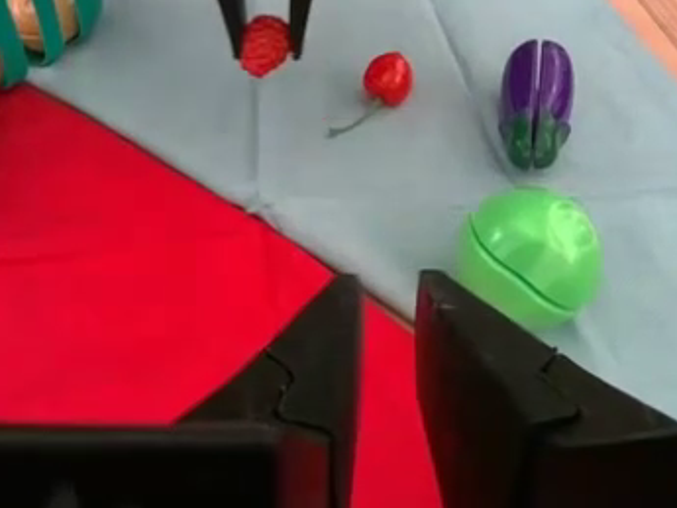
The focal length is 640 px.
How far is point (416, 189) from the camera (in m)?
0.28
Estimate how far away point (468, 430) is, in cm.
7.6
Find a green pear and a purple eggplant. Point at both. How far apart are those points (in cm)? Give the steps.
Green pear: pixel (530, 252), depth ≈ 20.6 cm
Purple eggplant: pixel (538, 101), depth ≈ 28.3 cm
Offset in the image plane ≈ 6.7 cm
Depth offset = 28.3 - 20.6 = 7.7 cm
Straight-line distance = √(offset in the image plane² + depth offset²) = √(6.7² + 7.7²) = 10.2 cm
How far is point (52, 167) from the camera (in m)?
0.29
